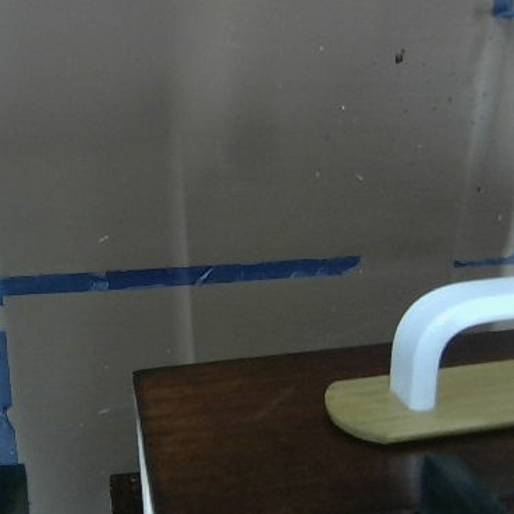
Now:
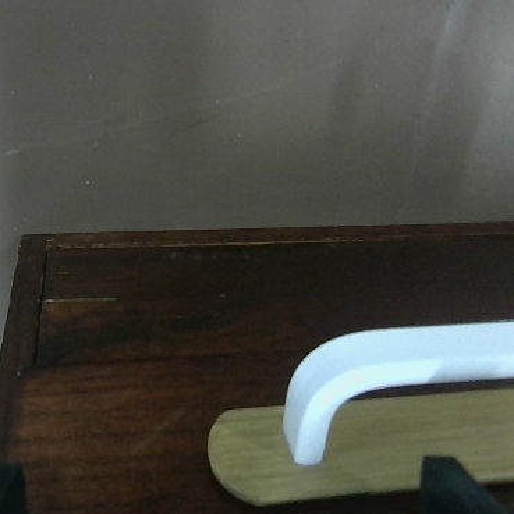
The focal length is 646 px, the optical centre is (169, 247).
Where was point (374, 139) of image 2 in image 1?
hidden
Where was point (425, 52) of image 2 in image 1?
hidden
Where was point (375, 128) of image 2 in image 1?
hidden
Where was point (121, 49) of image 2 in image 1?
[193, 329]
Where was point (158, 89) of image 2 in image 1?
[222, 356]
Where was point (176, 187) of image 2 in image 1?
hidden
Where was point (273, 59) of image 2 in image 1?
[313, 327]
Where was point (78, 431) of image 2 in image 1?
moved
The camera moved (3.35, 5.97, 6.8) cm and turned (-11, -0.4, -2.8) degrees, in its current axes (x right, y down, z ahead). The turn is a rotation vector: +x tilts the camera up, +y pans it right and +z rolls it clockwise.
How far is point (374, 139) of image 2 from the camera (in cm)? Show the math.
Same point in image 1: hidden, so can't triangulate
Estimated depth ≈ 29.5 cm
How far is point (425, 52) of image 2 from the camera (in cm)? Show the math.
Same point in image 1: hidden, so can't triangulate
Estimated depth ≈ 27.7 cm
